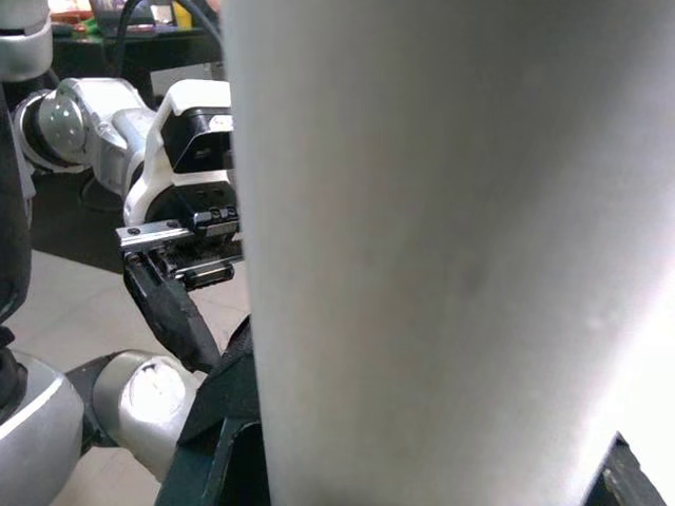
**Question:** How far away from the viewer does the point at (20, 78) sit? Use inches. A rough figure will do.
**Answer:** 13 inches

**Question:** How far away from the viewer does the point at (158, 219) sit? Use inches. A rough figure will do.
**Answer:** 9 inches

**Question:** How far away from the viewer does the point at (558, 376) sit? Use inches. A rough figure will do.
**Answer:** 2 inches

**Question:** How far away from the viewer does the point at (53, 167) sit? Use inches. A rough figure will do.
**Answer:** 13 inches

